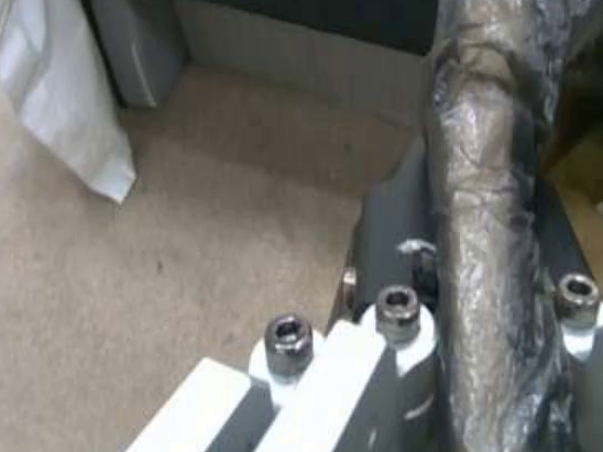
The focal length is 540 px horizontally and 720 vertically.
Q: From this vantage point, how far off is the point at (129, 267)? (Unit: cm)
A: about 62.0 cm
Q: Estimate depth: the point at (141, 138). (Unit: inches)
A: about 28.5 in
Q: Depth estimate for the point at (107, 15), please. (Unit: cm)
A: about 66.7 cm
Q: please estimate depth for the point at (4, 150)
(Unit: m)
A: about 0.751 m
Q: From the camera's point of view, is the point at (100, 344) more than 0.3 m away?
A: yes
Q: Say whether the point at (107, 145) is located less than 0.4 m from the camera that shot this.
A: no
